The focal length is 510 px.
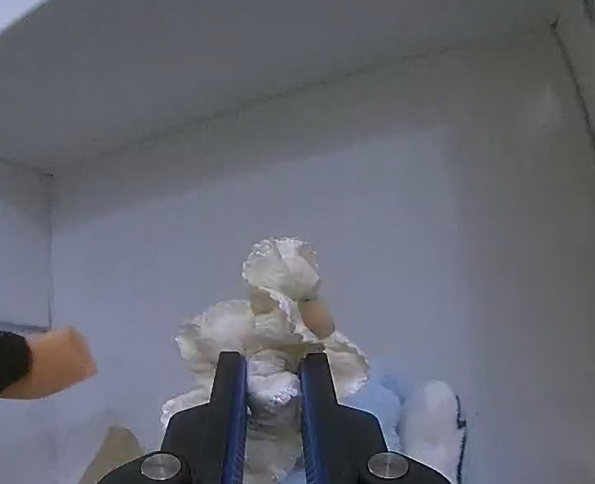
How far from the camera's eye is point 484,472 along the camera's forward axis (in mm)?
183

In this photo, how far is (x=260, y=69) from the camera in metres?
0.24

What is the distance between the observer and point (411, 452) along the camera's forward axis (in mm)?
159

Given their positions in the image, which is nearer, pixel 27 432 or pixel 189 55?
pixel 189 55

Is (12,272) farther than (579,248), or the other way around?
(12,272)

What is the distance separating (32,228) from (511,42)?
0.30m

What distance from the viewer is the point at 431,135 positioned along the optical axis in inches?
8.75

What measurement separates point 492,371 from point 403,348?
3.9cm

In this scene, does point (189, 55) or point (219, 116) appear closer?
point (189, 55)

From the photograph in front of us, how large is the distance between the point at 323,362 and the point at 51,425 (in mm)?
246

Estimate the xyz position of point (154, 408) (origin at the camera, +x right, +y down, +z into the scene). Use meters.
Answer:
(-0.075, 0.088, 0.252)

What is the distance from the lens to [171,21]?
195mm

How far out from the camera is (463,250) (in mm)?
208

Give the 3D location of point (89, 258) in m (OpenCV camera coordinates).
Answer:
(-0.127, 0.011, 0.294)

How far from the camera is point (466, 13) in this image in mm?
201

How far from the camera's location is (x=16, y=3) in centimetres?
31.7

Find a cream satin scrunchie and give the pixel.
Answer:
(268, 320)

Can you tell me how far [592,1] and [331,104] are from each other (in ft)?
0.44
